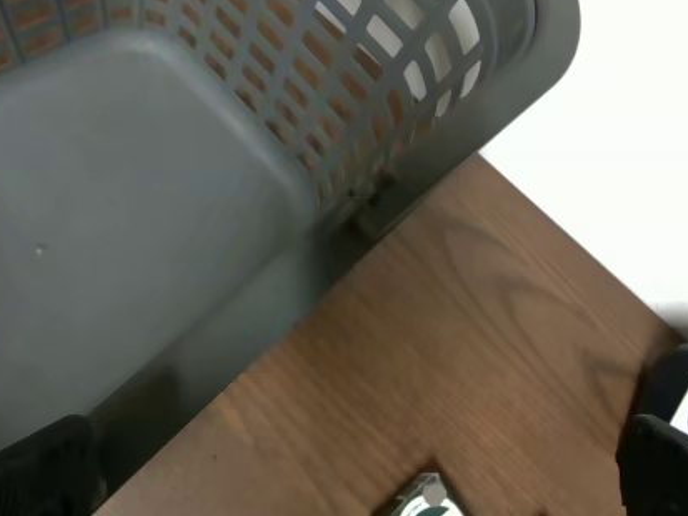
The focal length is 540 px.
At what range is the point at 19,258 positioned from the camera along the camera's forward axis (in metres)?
0.34

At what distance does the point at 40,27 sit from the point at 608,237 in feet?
1.67

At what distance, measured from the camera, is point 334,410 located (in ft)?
1.36

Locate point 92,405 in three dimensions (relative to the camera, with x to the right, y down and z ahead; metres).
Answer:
(-0.155, 0.091, 0.336)

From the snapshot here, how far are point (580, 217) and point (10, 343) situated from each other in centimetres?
49.3

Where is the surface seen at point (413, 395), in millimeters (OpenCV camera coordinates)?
(57, 112, 440)

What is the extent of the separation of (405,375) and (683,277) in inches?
11.48

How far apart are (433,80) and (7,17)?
0.26 metres

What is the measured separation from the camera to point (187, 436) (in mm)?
378

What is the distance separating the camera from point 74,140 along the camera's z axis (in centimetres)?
37.6

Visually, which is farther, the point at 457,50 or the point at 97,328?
the point at 97,328

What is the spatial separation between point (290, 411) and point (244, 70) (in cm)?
25.4

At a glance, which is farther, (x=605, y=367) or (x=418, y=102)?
(x=605, y=367)

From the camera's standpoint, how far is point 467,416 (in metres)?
0.45

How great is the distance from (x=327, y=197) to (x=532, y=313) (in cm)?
23.4

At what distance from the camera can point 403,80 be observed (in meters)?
0.30

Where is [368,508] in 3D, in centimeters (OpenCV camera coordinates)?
(1.9, 18.6, 40.0)

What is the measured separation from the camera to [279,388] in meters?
0.41

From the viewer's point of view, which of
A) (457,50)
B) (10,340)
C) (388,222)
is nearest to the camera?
(388,222)

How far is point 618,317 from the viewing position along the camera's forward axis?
0.54 m

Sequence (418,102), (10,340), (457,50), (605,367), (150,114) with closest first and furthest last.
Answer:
1. (457,50)
2. (418,102)
3. (10,340)
4. (150,114)
5. (605,367)

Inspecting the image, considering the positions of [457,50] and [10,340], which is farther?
[10,340]

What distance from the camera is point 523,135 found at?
50.7 centimetres
